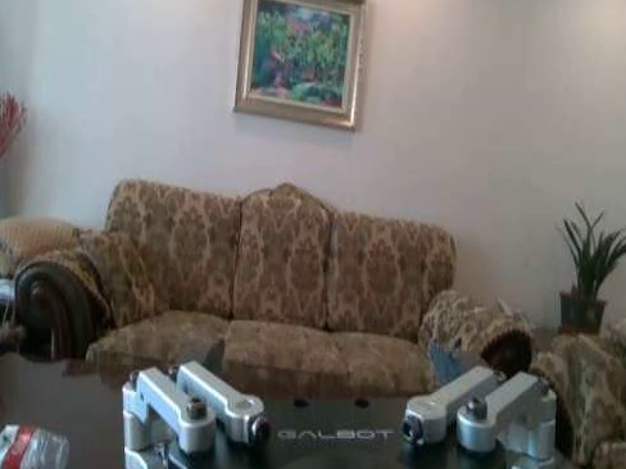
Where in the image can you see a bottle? (8, 455)
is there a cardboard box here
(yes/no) no
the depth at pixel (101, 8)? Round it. 9 ft
